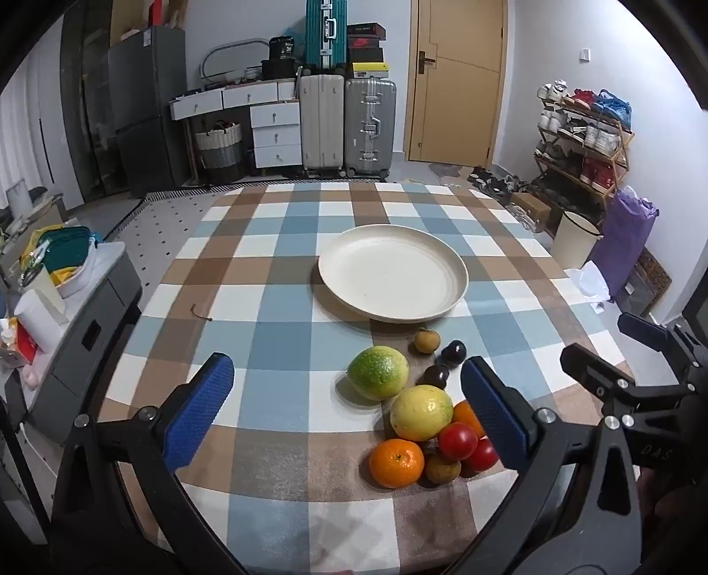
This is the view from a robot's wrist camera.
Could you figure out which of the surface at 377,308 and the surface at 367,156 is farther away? the surface at 367,156
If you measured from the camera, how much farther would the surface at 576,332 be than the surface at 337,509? 14.9cm
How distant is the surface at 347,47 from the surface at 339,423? 244.6cm
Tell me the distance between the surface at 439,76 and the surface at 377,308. 279.5cm
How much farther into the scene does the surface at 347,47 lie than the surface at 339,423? 138.9cm
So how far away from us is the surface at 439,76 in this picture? 205.3cm
